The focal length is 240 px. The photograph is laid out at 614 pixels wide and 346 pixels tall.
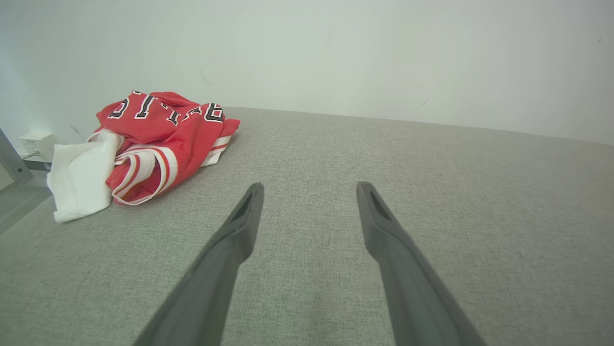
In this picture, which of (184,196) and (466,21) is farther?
(466,21)

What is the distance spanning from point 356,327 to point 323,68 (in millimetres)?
563

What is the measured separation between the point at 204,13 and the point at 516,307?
723mm

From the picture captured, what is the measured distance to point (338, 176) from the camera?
0.272m

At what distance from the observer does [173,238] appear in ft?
0.667

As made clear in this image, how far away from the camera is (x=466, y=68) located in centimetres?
54.7

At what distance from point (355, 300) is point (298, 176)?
144mm

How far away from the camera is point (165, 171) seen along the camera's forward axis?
22.5 cm

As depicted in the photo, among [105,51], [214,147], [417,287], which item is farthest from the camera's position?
[105,51]

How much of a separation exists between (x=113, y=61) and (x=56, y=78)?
20.5 cm

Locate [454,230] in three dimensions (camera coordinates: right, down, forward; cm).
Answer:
(14.2, 4.5, 21.9)

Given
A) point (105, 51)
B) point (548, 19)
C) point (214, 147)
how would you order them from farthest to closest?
point (105, 51) → point (548, 19) → point (214, 147)

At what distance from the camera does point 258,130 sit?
36.5 centimetres

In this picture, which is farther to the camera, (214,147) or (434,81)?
(434,81)

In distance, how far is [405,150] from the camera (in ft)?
1.082

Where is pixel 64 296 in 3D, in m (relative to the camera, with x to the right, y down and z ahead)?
(-0.185, 0.086, 0.165)

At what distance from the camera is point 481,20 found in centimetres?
49.1

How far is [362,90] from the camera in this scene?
23.31 inches

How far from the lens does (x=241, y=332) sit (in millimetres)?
156

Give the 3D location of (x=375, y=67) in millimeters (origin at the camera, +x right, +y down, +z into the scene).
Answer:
(168, -284, 560)

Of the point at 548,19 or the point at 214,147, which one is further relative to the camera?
the point at 548,19

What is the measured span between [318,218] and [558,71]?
75.2cm

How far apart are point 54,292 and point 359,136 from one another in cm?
37.4
